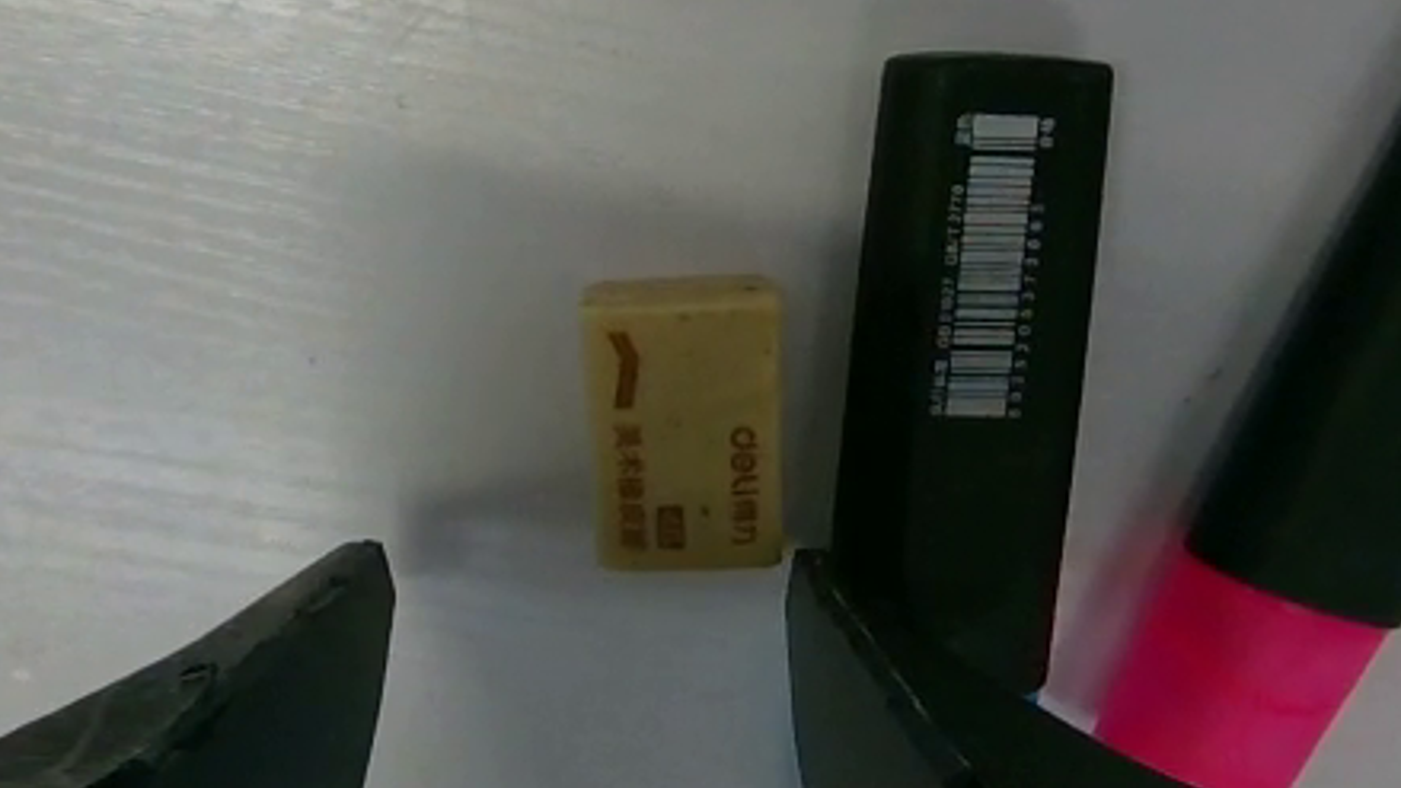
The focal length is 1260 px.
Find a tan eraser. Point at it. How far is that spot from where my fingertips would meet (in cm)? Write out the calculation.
Where the fingertips would meet: at (582, 576), depth ≈ 14.9 cm
Tan eraser: at (678, 352), depth ≈ 13.6 cm
Ahead = object depth − fingertip depth = 13.6 − 14.9 = -1.3 cm
Right of the fingertips ≈ 1.1 cm
Down from the fingertips ≈ -2.6 cm
Straight-line distance = √(ahead² + right² + down²) = √((-1.3)² + 1.1² + (-2.6)²) = 3.1 cm
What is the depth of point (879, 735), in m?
0.094
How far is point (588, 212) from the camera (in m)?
0.142
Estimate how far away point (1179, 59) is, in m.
0.136
